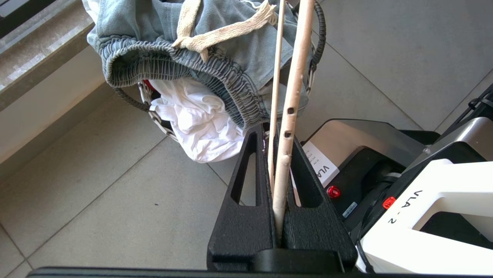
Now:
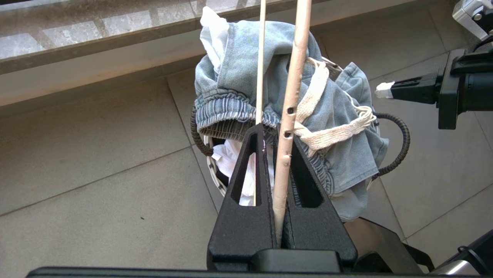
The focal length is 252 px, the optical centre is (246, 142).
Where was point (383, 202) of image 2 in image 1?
[388, 107]
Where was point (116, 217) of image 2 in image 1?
[135, 211]
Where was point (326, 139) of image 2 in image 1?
[211, 38]
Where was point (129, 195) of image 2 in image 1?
[139, 189]
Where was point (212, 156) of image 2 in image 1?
[150, 109]
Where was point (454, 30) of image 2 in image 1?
out of view
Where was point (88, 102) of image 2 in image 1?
[80, 126]
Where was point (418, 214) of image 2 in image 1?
[436, 104]
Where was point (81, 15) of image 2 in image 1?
[22, 49]
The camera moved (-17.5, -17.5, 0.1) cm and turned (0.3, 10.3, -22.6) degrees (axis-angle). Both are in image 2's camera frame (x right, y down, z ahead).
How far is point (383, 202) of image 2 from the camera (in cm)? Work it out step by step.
Match in image 1: (388, 107)
Lens distortion: small
With the camera's turn undone = (388, 107) rotated by (-0.3, -10.3, 22.6) degrees = (336, 155)
Parallax in x = 336 - 383 = -47 px
Pixels from centre = 336 - 246 = 90 px
Depth = (focal length * move right - pixels from centre * move ahead) / parallax = (252 * (-17.5) - 90 * 0.1) / (-47) = (-4410 - 9) / (-47) = -4419 / (-47) = 94.0 cm
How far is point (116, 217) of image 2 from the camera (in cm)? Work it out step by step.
Match in image 1: (135, 211)
Lens distortion: small
With the camera's turn undone = (135, 211) rotated by (-0.3, -10.3, 22.6) degrees = (55, 157)
Parallax in x = 55 - 116 = -61 px
Pixels from centre = 55 - 246 = -191 px
Depth = (focal length * move right - pixels from centre * move ahead) / parallax = (252 * (-17.5) - (-191) * 0.1) / (-61) = (-4410 - (-19.1)) / (-61) = -4390.9 / (-61) = 72.0 cm
